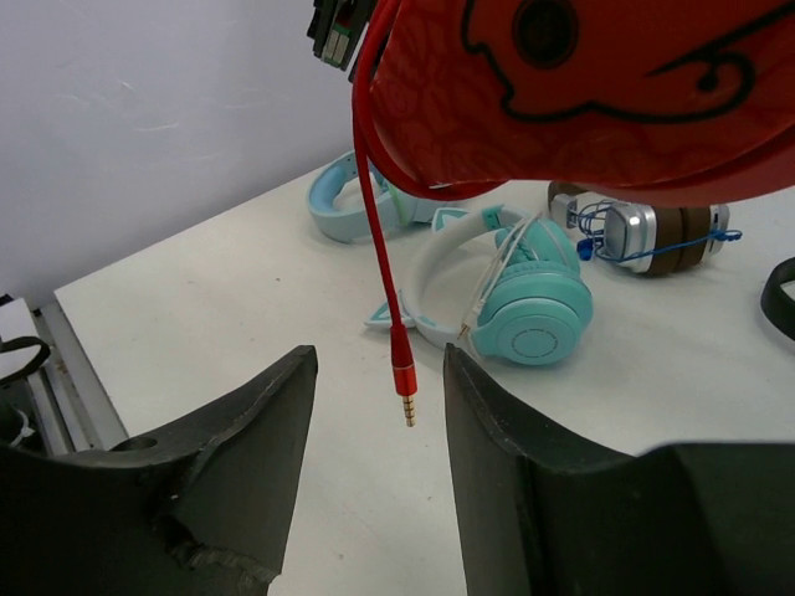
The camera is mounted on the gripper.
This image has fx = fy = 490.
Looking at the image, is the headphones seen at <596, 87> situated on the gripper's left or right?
right
